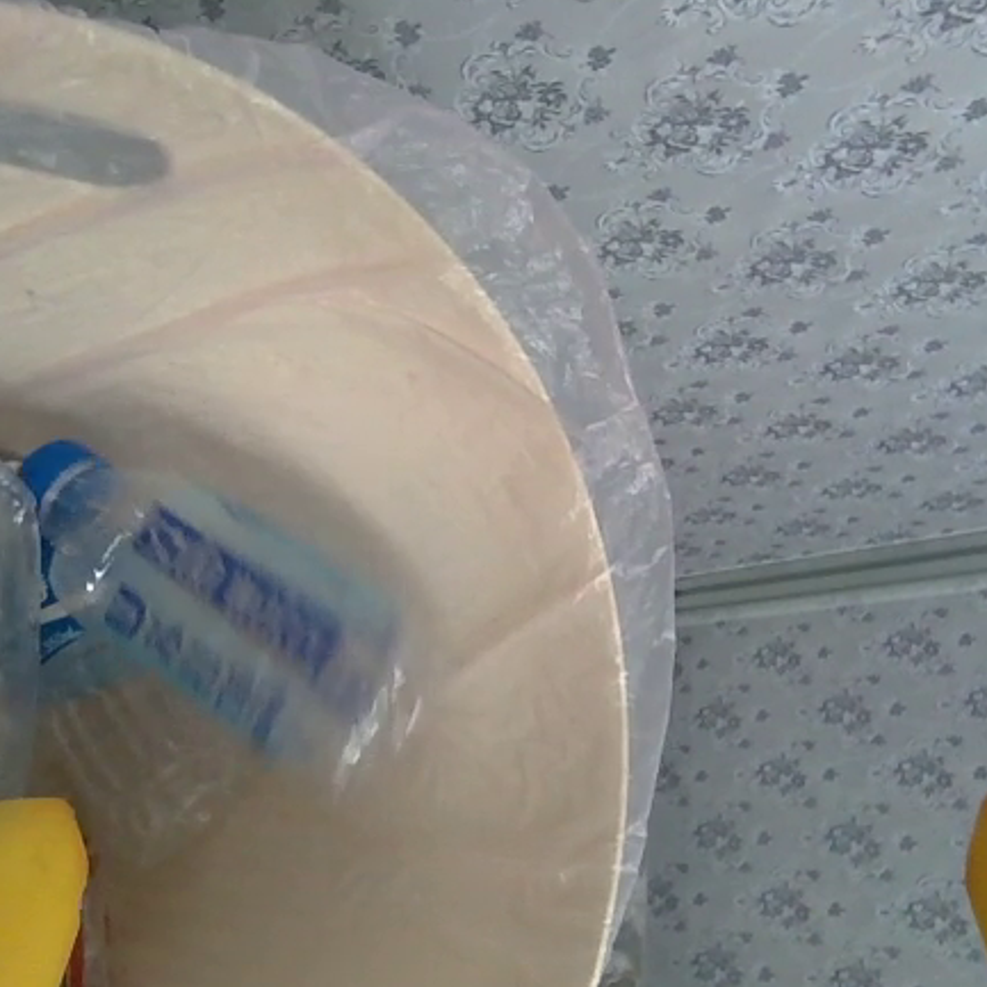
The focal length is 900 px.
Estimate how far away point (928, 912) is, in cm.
73.2
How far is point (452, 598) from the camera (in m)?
0.301
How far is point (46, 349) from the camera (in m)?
0.289
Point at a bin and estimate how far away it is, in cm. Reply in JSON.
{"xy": [53, 224], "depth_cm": 22.8}
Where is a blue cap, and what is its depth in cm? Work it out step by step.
Location: (53, 461)
Edge pixels: (25, 484), (87, 446)
Size in pixels = √((87 - 25)² + (484 - 446)²) = 73 px
Real size ≈ 2.3 cm
Depth = focal length × real size / size in pixels = 900 × 2.3 / 73 = 28.4 cm
